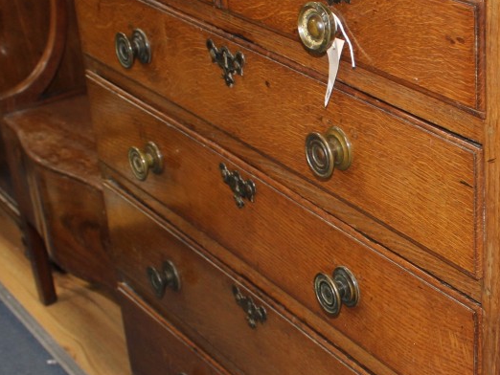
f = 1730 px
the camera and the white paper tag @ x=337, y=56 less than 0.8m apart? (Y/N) N
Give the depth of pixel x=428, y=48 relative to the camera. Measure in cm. about 191.9cm
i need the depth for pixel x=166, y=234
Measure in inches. about 103.9in
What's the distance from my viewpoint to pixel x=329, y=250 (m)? about 2.221m
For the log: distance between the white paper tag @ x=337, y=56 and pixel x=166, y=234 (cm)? about 71.4cm
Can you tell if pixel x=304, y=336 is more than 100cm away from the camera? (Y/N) Y
